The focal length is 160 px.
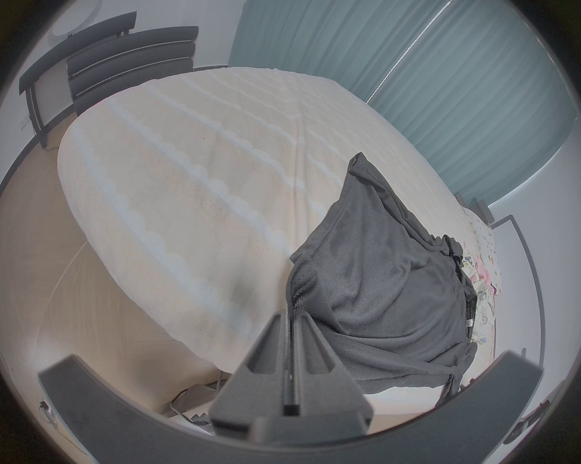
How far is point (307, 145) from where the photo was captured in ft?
0.776

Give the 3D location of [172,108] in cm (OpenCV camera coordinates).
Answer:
(-17.9, -18.7, 16.5)

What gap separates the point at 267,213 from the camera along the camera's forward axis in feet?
0.501

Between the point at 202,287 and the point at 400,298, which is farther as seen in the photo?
the point at 400,298

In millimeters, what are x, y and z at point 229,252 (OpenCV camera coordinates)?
(-49, 17, 123)

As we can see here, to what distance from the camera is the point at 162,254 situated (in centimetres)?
10.1

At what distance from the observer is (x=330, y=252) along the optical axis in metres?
0.150

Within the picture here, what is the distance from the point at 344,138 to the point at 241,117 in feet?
0.744

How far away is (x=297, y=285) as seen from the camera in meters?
0.121

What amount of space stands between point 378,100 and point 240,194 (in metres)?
1.635

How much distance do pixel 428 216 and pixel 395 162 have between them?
19.1 centimetres

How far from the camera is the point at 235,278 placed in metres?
0.116

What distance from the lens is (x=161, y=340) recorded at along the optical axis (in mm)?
91

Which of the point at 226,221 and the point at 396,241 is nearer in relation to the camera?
the point at 226,221

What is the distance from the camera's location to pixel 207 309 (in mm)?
101

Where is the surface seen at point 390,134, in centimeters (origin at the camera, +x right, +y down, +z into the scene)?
(50.0, -48.0, 61.6)

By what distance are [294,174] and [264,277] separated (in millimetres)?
131

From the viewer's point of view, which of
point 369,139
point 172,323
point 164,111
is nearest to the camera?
point 172,323

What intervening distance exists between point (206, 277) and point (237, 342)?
55 mm

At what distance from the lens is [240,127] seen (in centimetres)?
19.7

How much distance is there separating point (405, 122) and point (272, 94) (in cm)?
144.6

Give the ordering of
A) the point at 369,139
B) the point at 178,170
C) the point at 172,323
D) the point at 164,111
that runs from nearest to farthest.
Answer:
the point at 172,323 < the point at 178,170 < the point at 164,111 < the point at 369,139

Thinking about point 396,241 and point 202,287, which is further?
point 396,241
